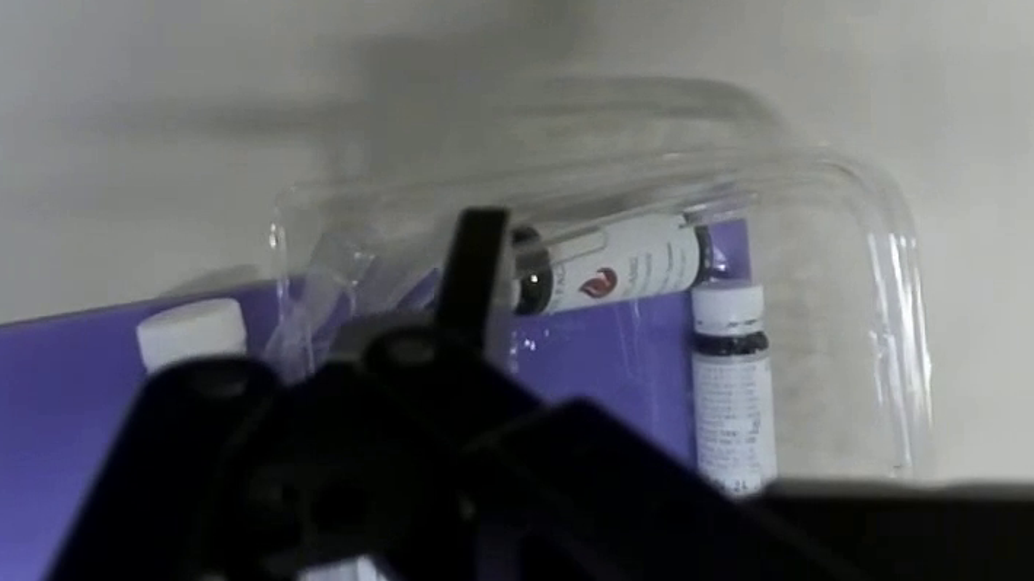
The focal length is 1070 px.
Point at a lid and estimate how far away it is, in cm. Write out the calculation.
Pixel: (198, 329)
Edge pixels: (139, 343), (243, 323)
Apparent size = sqrt((243 - 139)^2 + (343 - 323)^2) = 106 px
Real size: about 2.2 cm
Depth = focal length * real size / apparent size = 1070 * 2.2 / 106 = 22.2 cm
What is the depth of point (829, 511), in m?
0.094
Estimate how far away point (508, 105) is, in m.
0.301
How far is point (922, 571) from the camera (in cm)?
8.7
